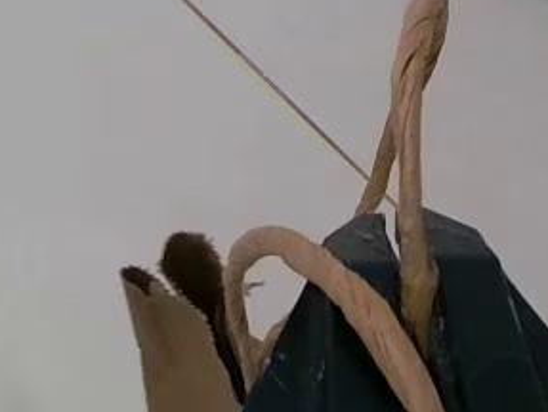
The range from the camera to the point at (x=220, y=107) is four hundred sixty millimetres.
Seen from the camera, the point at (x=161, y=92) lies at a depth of four hundred seventy-nine millimetres.
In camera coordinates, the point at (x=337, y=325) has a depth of sixty-eight millimetres.
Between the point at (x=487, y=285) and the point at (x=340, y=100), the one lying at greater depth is the point at (x=340, y=100).
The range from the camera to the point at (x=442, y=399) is sixty-five millimetres.
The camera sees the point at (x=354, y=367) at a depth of sixty-five millimetres.
